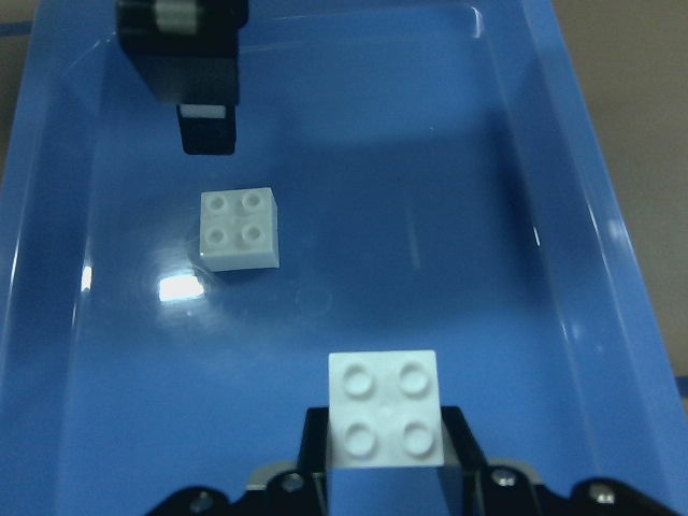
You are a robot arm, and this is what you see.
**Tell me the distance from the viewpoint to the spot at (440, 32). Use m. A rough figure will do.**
0.29 m

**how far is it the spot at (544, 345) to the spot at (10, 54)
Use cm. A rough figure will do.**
33 cm

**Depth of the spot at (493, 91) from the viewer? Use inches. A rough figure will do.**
11 in

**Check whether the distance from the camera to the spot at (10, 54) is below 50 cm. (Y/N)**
Y

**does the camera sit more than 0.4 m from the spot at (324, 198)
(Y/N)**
N

